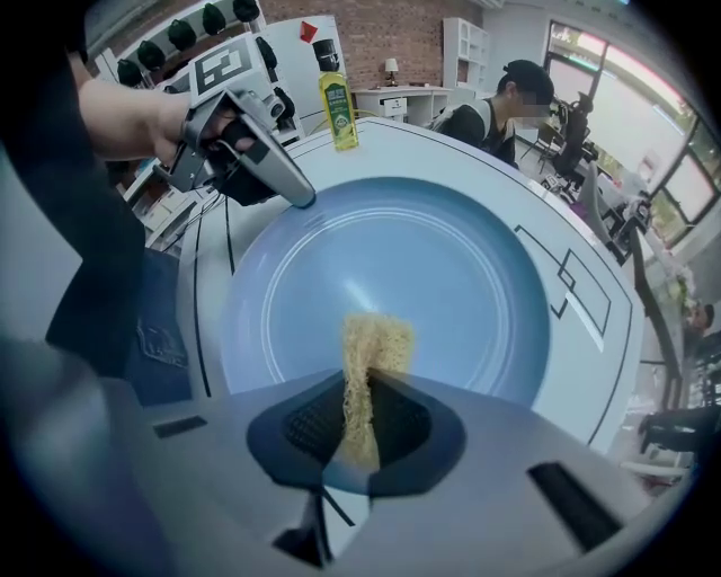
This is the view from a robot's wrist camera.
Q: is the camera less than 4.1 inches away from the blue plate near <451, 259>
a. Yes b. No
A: b
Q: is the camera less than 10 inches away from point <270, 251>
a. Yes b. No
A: a
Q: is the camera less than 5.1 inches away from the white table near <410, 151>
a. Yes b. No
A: b
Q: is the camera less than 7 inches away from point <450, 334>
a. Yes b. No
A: a
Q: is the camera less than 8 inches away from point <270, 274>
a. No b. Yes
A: b
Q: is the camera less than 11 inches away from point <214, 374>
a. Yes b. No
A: a
